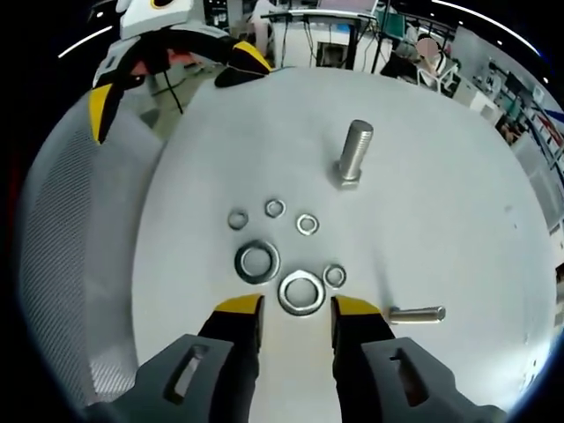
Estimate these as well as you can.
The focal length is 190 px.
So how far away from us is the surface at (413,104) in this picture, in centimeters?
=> approx. 28.9 cm
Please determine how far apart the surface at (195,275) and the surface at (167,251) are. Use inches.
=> approx. 1.6 in
